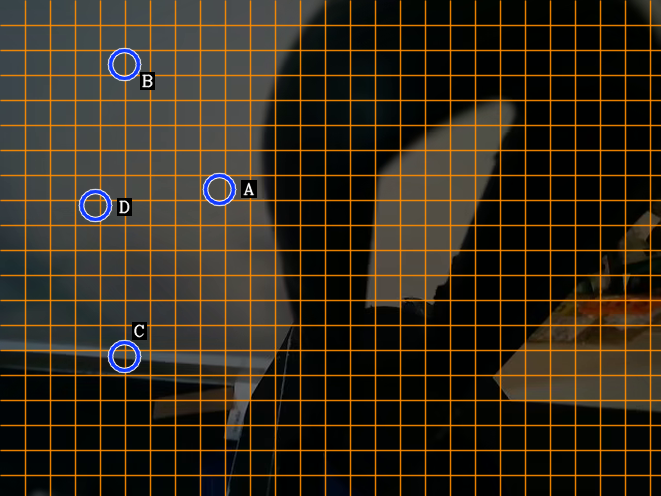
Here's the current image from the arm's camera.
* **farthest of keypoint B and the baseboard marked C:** the baseboard marked C
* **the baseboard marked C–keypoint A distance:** 46 centimeters
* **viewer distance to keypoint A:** 36 centimeters
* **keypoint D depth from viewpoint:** 39 centimeters
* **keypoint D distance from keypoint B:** 17 centimeters
